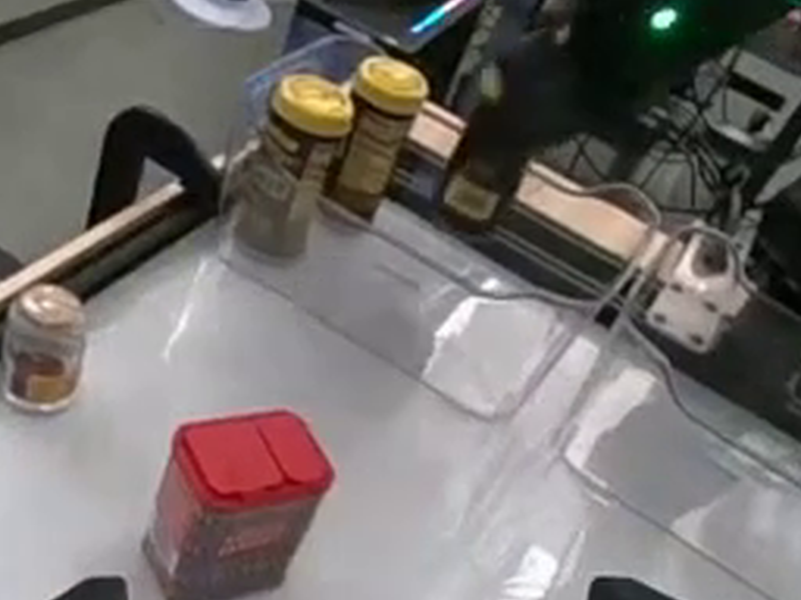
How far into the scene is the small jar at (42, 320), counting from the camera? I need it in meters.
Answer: Around 0.500 m
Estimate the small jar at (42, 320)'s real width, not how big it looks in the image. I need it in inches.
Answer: Around 1.5 in
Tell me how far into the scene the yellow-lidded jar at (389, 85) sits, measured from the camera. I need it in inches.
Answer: Around 26.4 in
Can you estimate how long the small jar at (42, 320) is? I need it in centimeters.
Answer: Around 6.6 cm
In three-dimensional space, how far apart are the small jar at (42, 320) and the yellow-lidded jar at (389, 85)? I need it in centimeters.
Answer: Around 31.1 cm
